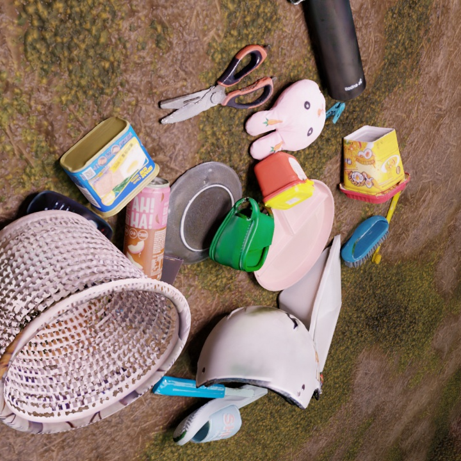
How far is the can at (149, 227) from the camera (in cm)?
82.6
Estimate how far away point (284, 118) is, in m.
0.943
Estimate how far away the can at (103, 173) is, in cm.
75.0
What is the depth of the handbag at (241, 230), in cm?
96.9
